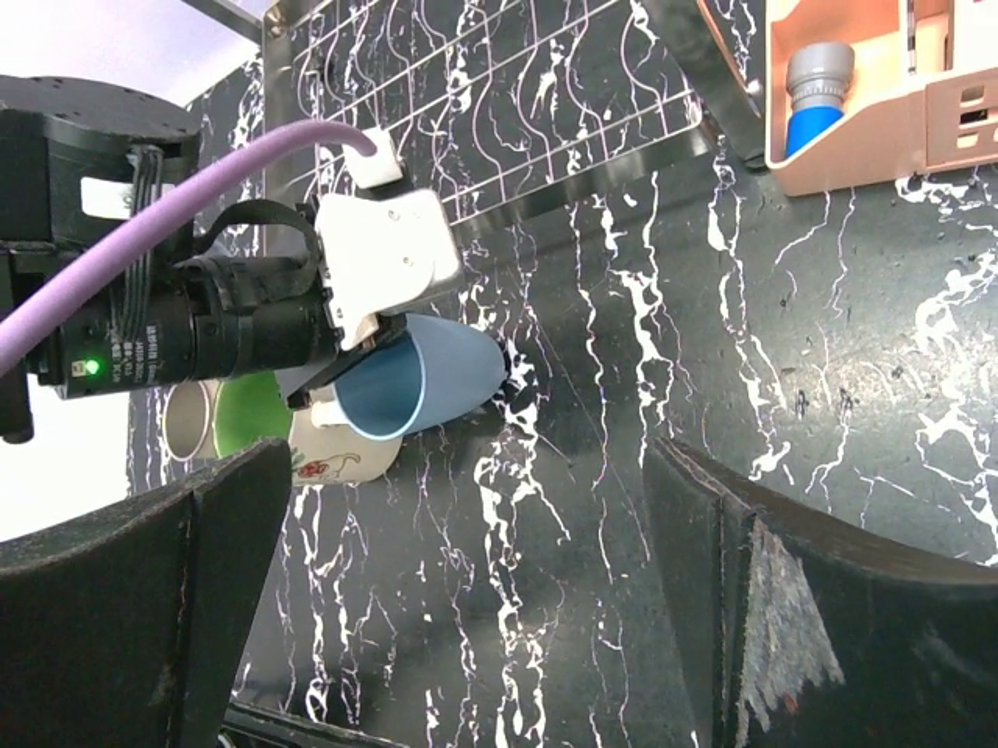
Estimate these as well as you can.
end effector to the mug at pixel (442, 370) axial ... 15.5 centimeters
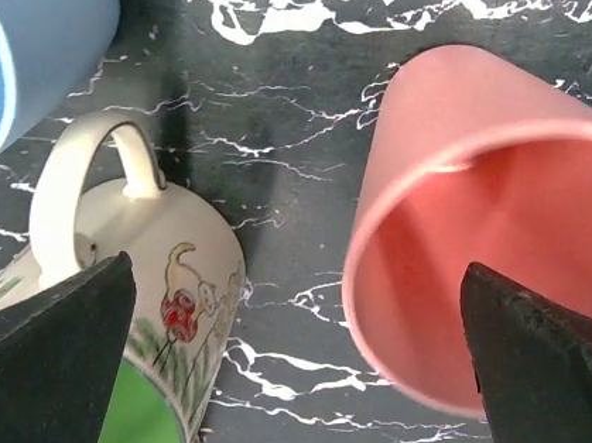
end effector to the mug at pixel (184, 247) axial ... 5.7 centimeters
